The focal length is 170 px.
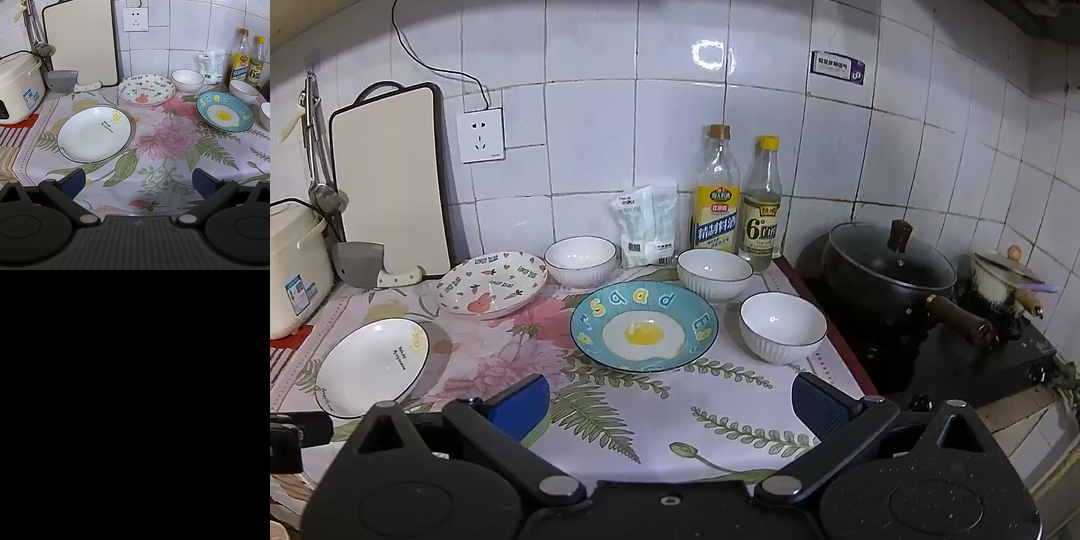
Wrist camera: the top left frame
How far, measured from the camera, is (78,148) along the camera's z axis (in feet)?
1.440

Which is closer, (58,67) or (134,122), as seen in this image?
(134,122)

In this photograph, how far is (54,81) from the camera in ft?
2.035

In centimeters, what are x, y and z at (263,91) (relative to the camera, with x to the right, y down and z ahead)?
(65.3, -21.6, 65.5)

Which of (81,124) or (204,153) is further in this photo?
(81,124)

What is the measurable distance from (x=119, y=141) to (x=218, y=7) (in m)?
0.589

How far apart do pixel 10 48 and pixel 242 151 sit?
38.96 inches

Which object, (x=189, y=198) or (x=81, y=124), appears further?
(x=81, y=124)

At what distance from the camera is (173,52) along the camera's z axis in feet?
1.924

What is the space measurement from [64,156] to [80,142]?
0.060 m

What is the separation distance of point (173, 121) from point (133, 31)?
0.360 meters

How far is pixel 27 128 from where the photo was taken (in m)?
0.513

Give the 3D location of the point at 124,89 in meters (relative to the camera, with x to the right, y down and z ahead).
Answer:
(-0.038, -0.161, 0.593)

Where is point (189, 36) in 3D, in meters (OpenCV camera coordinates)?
(0.205, -0.366, 0.533)

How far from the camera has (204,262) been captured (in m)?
0.039

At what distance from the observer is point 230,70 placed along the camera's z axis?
0.585m

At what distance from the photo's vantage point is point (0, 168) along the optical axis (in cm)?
40.6

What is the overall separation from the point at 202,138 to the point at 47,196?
428 mm

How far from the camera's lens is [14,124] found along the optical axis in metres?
0.531

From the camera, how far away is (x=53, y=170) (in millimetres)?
395

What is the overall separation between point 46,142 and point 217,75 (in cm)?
66.2
